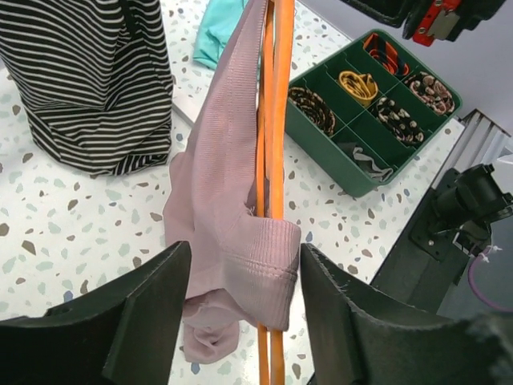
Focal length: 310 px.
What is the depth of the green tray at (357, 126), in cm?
55.2
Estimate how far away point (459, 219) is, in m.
0.54
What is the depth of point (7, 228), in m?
0.43
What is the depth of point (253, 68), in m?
0.16
